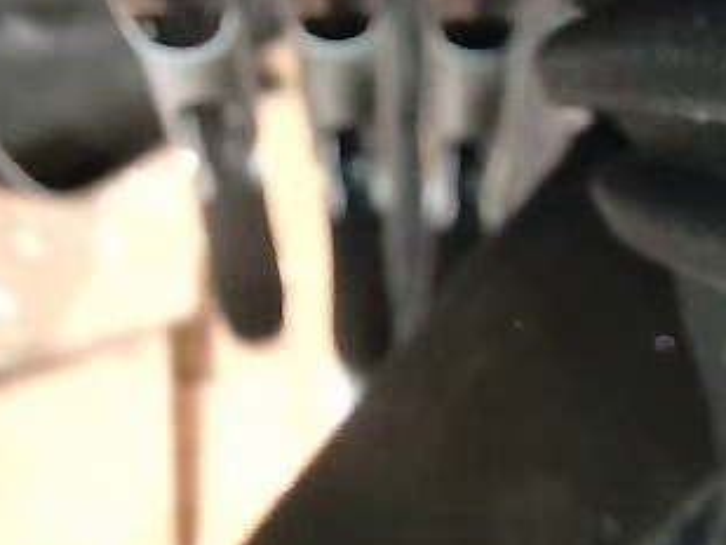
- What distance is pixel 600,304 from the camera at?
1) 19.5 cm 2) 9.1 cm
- 2) 9.1 cm
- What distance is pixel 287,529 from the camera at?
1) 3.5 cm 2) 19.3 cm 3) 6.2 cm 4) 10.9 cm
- 4) 10.9 cm
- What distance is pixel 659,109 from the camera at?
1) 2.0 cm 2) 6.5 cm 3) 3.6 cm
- 2) 6.5 cm
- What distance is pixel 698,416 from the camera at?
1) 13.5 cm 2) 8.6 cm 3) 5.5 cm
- 2) 8.6 cm
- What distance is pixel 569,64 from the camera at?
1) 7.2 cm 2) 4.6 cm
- 1) 7.2 cm
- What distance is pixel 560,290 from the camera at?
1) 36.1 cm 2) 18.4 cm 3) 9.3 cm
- 3) 9.3 cm
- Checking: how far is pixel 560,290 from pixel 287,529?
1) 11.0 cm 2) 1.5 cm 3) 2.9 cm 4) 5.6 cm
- 4) 5.6 cm
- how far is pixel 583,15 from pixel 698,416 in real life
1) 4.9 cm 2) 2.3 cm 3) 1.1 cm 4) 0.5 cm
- 1) 4.9 cm
